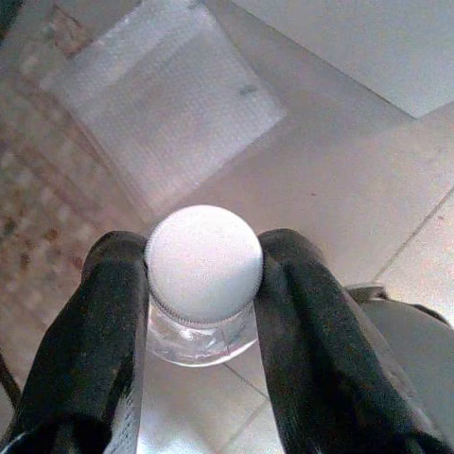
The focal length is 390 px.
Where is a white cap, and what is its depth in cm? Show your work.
Pixel: (205, 263)
Edge pixels: (204, 205), (204, 323)
Apparent span = 323 - 205 = 118 px
Physical span ≈ 2.7 cm
Distance from the camera = focal length * physical span / apparent span = 390 * 2.7 / 118 = 8.9 cm
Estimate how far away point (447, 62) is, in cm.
42.0
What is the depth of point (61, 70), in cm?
67.8
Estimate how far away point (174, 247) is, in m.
0.088
